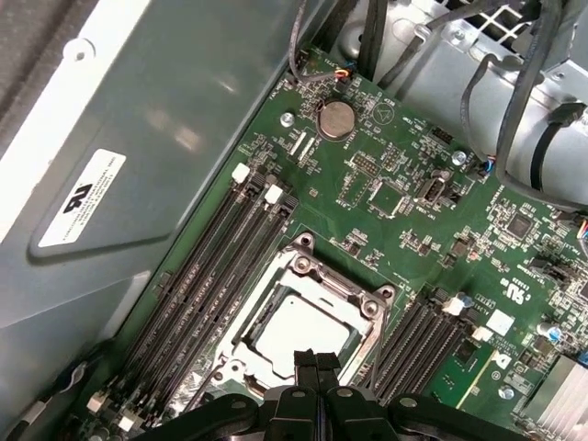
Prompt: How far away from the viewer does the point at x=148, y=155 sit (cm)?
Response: About 12.0 centimeters.

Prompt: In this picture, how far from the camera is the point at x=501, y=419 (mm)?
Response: About 214 millimeters.

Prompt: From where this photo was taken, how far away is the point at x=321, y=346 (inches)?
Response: About 8.0 inches.

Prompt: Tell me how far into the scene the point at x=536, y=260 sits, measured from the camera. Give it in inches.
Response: About 8.2 inches.

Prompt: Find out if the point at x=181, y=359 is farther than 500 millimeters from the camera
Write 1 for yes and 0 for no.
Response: 0

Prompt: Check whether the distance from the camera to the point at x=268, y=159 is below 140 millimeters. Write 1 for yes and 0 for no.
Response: 0

